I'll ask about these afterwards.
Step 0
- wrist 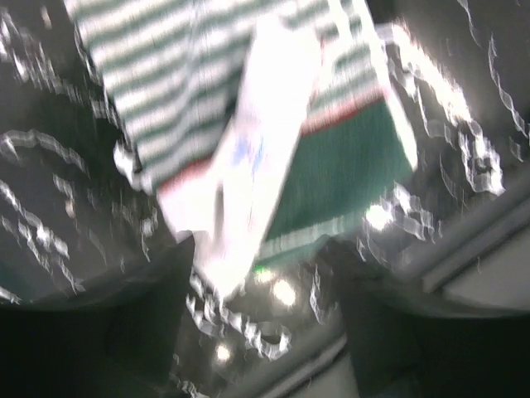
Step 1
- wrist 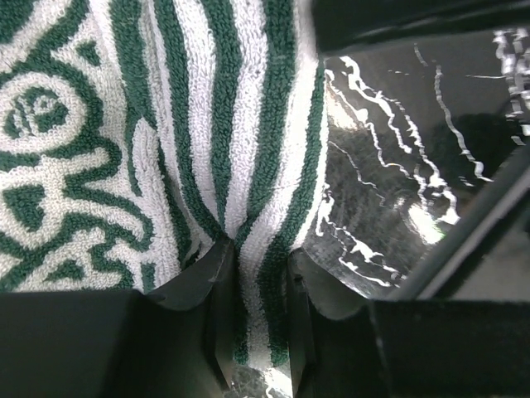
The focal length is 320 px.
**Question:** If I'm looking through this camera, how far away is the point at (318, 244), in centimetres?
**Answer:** 18.6

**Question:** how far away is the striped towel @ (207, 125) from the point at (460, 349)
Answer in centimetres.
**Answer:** 9.1

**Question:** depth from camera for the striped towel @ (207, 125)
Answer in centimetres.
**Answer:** 10.4

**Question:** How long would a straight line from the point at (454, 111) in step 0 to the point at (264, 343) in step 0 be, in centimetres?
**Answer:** 22.5

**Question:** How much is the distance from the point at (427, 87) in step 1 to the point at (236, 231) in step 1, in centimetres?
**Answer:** 15.2

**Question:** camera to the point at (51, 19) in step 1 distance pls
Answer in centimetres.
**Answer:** 11.2

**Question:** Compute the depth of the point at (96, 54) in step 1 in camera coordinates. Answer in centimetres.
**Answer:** 11.5

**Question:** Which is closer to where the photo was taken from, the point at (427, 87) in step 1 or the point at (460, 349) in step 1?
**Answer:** point at (460, 349) in step 1

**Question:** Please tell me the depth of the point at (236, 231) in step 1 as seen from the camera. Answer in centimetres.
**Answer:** 11.6

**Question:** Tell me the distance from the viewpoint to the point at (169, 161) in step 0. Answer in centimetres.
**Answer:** 22.3

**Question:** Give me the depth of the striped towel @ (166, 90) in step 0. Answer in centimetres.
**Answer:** 20.5

